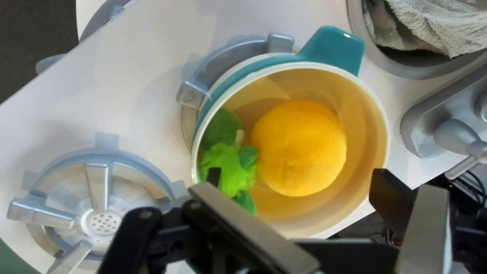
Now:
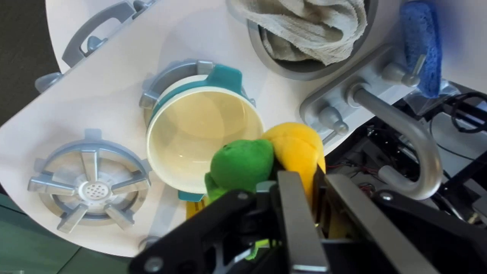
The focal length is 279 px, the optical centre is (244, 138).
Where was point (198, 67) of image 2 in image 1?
[269, 44]
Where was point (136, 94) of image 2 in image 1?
[172, 85]
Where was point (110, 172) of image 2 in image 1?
[127, 197]
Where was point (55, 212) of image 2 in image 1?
[48, 250]
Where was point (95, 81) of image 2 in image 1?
[115, 61]
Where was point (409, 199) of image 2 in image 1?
on the gripper
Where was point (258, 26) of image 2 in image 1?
out of view
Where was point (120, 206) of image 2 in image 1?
hidden
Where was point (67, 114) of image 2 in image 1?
[72, 109]
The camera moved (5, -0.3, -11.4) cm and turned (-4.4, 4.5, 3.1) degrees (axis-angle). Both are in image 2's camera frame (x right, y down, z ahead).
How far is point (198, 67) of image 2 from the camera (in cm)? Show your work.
Match in image 1: (269, 44)
Lens distortion: small
Without the rotation = (269, 44) rotated by (4.4, -4.5, -3.1) degrees = (242, 19)
Parallax in y = 19 - 67 = -48 px
Pixels from centre = 19 - 138 = -119 px
Depth = (focal length * move down - pixels from centre * move ahead) / parallax = (279 * (-0.3) - (-119) * (-11.4)) / (-48) = (-83.7 - 1356.6) / (-48) = -1440.3 / (-48) = 30.0 cm
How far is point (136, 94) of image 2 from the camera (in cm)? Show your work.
Match in image 1: (172, 85)
Lens distortion: small
Without the rotation = (172, 85) rotated by (4.4, -4.5, -3.1) degrees = (143, 66)
Parallax in y = 66 - 94 = -28 px
Pixels from centre = 66 - 138 = -72 px
Depth = (focal length * move down - pixels from centre * move ahead) / parallax = (279 * (-0.3) - (-72) * (-11.4)) / (-28) = (-83.7 - 820.8) / (-28) = -904.5 / (-28) = 32.3 cm
